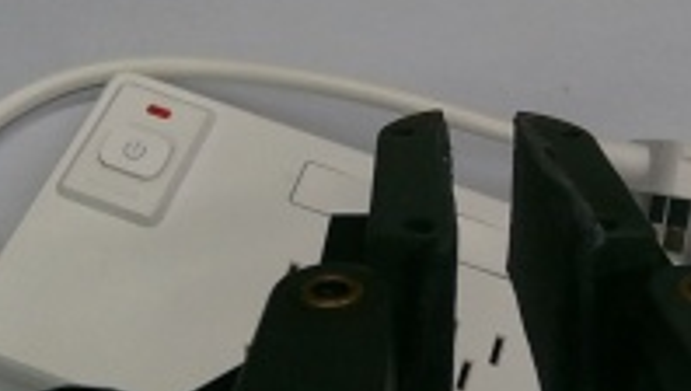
Which one's further back, the surface at 116,54 or the switch at 130,155? surface at 116,54
Which one's further back, the surface at 1,298 or the surface at 410,26? surface at 410,26
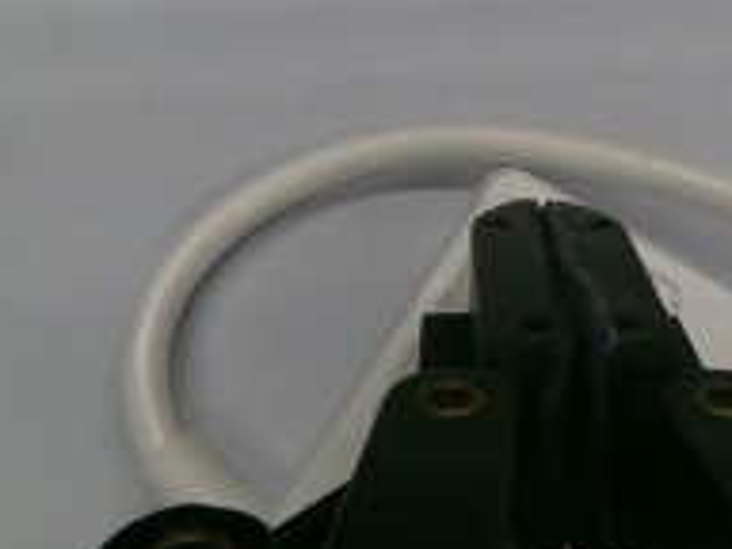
Which one's further back, the surface at 608,32 or the surface at 162,482? surface at 608,32
